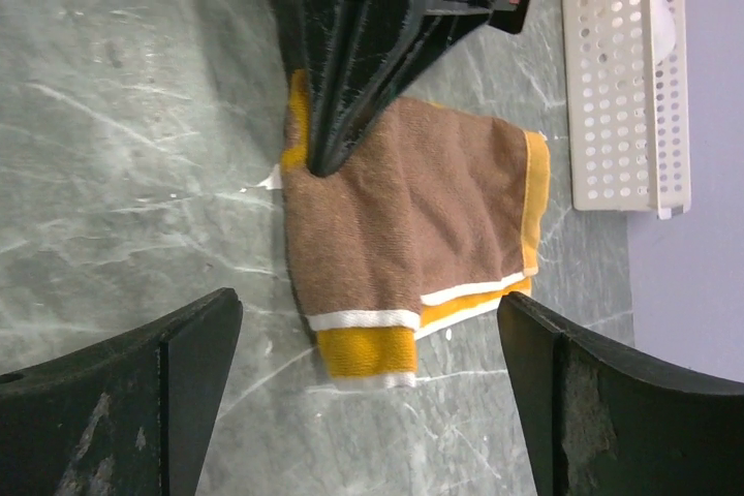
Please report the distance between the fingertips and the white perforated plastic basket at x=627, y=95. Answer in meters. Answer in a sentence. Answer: The straight-line distance between the gripper tips and the white perforated plastic basket at x=627, y=95 is 0.404 m.
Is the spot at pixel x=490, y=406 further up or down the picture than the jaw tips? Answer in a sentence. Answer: The spot at pixel x=490, y=406 is further down in the picture.
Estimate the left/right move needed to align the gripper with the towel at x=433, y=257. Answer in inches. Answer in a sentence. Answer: Compared with the fingertips, the towel at x=433, y=257 sits off to the side by 1.3 in right.
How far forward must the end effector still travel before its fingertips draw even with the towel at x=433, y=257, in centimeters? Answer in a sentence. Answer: Counting only the direction the gripper points, the towel at x=433, y=257 is ahead of the jaw tips by 7.6 cm.
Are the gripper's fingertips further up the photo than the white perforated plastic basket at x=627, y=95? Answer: No.
